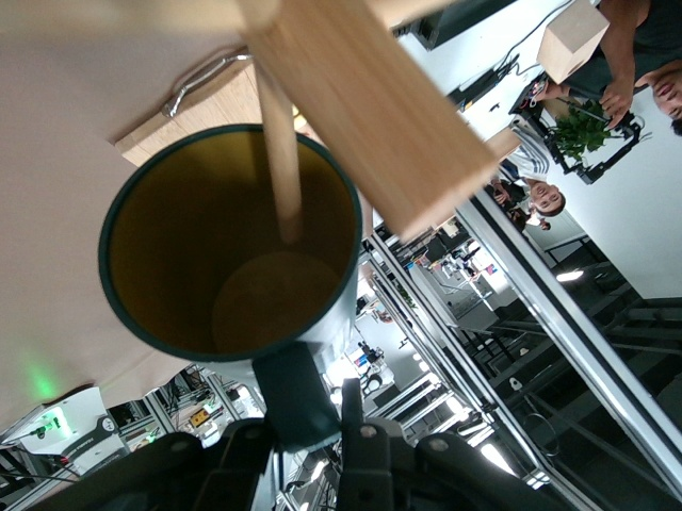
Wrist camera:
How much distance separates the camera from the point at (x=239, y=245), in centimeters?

Around 19.3 cm.

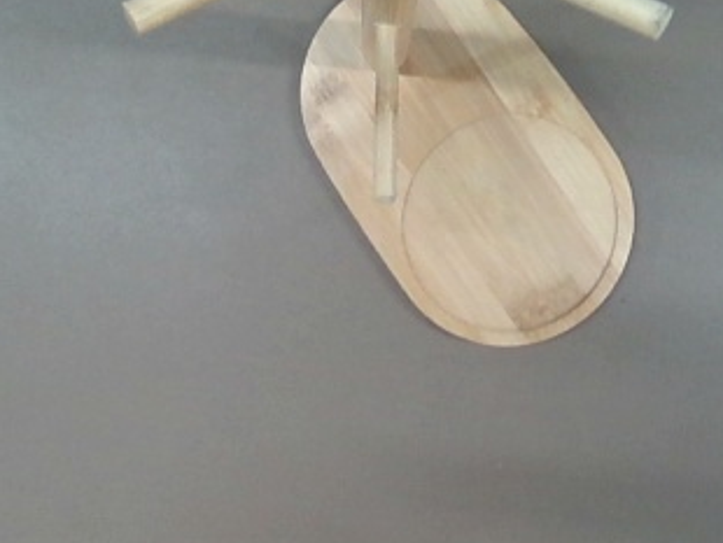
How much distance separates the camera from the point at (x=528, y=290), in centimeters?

Around 51.6 cm.

